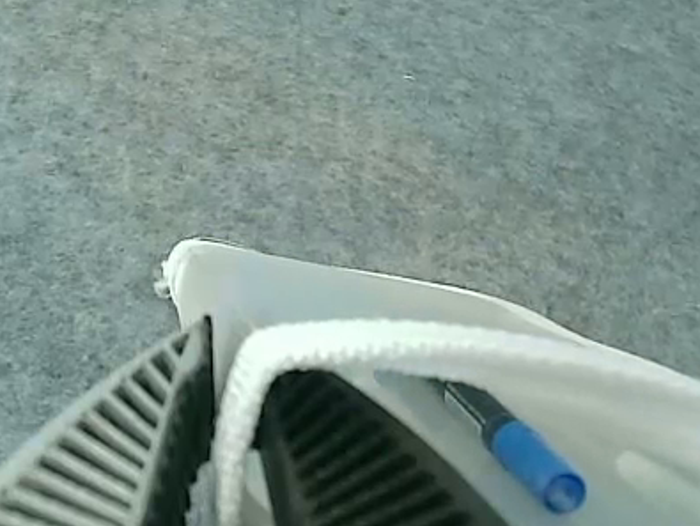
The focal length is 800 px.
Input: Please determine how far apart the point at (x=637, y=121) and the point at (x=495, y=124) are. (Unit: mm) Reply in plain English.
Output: approx 64 millimeters
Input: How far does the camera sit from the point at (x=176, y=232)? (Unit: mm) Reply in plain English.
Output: 305 millimeters.
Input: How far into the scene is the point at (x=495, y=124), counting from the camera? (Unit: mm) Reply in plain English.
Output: Around 349 millimeters.
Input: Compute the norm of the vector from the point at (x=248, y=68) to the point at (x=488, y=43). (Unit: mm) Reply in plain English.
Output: Looks like 110 millimeters.
